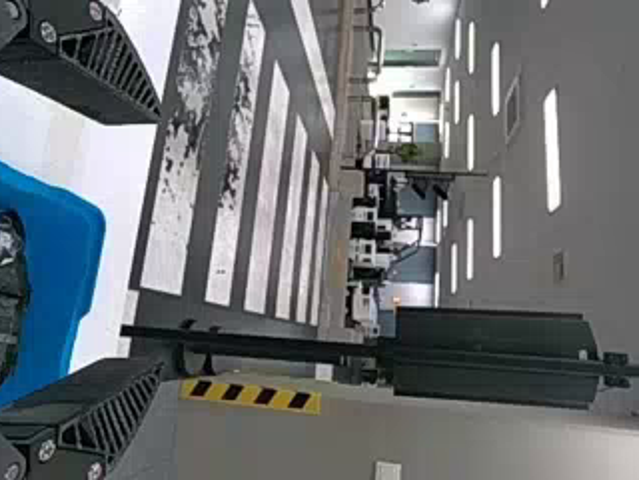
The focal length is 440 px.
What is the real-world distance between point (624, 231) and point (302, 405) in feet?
8.27

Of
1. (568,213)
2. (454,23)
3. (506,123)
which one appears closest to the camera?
(568,213)

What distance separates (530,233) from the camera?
16.783 feet

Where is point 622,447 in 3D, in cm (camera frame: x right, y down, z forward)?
(142.3, 97.4, 202.4)

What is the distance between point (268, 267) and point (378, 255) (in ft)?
20.62

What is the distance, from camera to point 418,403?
2290mm

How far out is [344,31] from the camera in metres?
7.32

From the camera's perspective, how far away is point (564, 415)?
2327mm

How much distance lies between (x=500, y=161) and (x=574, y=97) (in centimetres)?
263.1

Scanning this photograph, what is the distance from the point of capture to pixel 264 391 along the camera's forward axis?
2358 millimetres

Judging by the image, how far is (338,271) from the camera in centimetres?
746.3

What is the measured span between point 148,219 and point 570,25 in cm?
444.2

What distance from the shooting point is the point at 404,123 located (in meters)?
9.94

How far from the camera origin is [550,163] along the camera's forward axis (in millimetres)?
4450

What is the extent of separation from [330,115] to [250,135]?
3711mm

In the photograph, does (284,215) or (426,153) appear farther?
(426,153)

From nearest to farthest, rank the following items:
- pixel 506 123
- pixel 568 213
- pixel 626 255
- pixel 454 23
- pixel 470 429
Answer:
pixel 470 429 → pixel 626 255 → pixel 568 213 → pixel 506 123 → pixel 454 23

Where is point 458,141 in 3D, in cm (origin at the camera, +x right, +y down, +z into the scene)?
(295.2, -210.7, 920.0)

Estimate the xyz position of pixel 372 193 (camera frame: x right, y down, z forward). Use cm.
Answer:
(117.2, -104.2, 963.5)

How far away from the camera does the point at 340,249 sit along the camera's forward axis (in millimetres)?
7612

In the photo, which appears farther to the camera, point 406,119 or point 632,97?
point 406,119

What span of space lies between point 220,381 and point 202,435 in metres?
0.30
